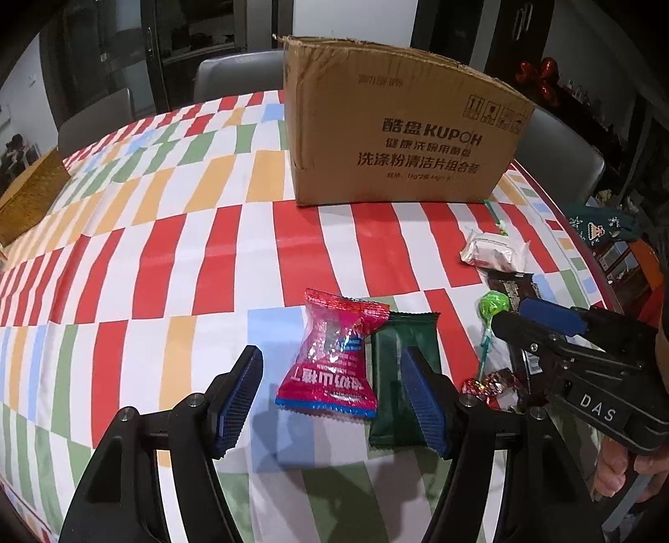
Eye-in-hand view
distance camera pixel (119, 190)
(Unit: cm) 25.4 cm.
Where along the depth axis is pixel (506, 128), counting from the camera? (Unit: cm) 17.0 cm.
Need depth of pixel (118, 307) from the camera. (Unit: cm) 16.6 cm.
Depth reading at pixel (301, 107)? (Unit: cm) 15.0 cm.
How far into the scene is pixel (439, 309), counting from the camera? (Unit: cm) 18.7 cm.
